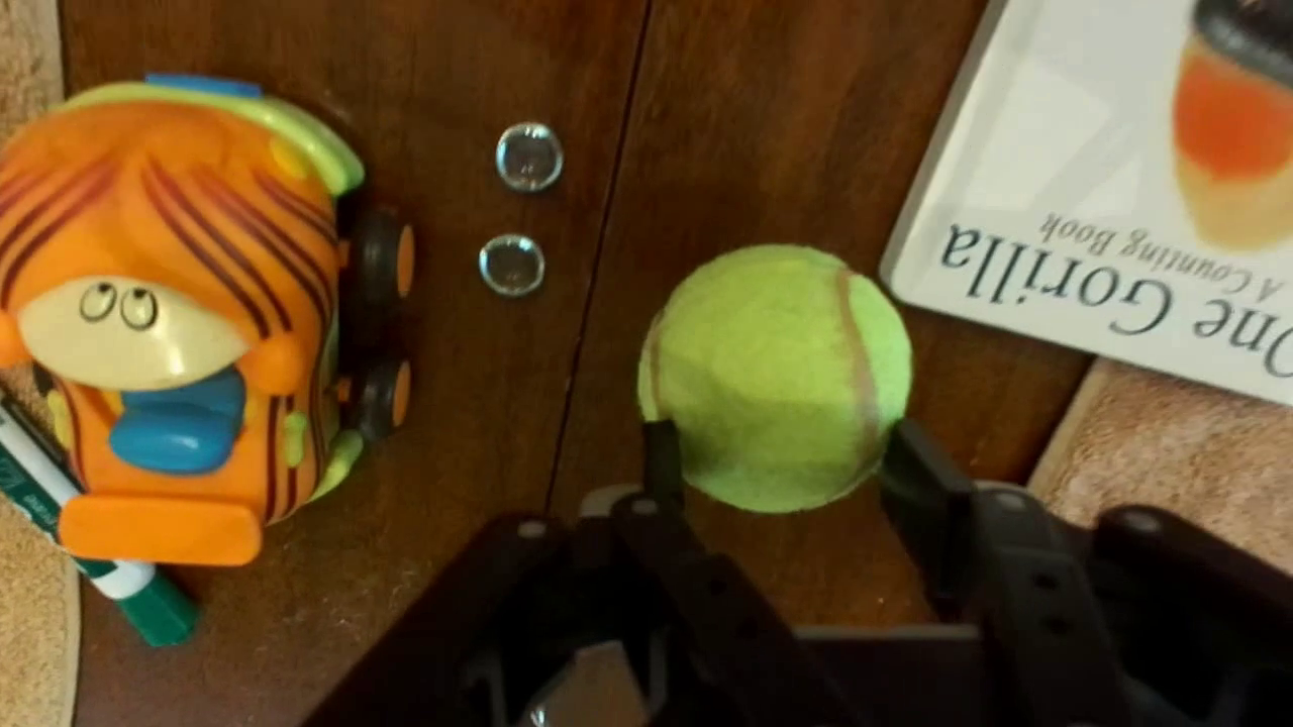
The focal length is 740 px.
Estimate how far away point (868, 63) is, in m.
0.211
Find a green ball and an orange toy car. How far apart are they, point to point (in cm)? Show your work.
Green ball: at (772, 374), depth ≈ 14.8 cm
Orange toy car: at (172, 332), depth ≈ 16.4 cm
Difference in the image plane ≈ 13.0 cm
Depth difference = 16.4 − 14.8 = 1.6 cm
Distance = √(difference in the image plane² + depth difference²) = √(13.0² + 1.6²) = 13.1 cm
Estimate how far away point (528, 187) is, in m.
0.215
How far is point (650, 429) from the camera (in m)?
0.158
